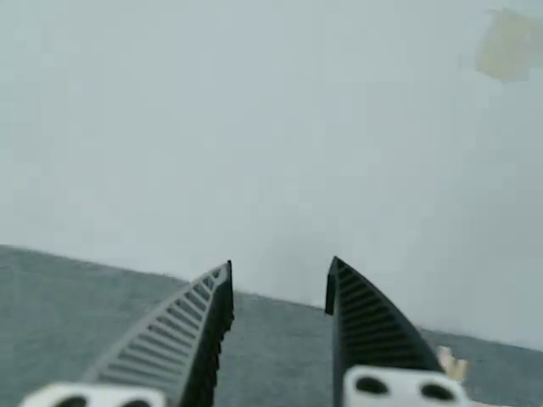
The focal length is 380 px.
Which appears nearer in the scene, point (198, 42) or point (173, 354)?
point (173, 354)

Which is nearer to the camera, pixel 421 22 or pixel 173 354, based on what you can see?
pixel 173 354

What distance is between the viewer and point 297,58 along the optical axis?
1.360ft

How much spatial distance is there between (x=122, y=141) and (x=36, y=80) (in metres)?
0.11

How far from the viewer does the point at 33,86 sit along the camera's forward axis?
435mm

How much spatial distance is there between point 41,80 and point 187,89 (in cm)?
16.2

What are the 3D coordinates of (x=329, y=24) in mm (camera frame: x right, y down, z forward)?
(67, -182, 401)

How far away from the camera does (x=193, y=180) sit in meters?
0.47

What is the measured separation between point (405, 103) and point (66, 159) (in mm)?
399

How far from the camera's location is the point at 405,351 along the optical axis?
0.260ft

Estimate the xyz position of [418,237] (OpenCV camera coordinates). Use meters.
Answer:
(0.195, 0.049, 0.490)

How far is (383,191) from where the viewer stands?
0.47 m

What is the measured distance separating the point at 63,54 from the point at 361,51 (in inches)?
12.64

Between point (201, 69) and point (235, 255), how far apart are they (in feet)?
0.78

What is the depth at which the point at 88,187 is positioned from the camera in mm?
473

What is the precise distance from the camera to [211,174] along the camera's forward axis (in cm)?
46.8

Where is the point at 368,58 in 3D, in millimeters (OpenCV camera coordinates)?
(111, -151, 412)

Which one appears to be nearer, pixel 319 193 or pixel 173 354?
pixel 173 354

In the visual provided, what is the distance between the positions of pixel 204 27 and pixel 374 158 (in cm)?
24.0

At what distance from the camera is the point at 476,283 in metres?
0.52

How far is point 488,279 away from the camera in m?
0.51
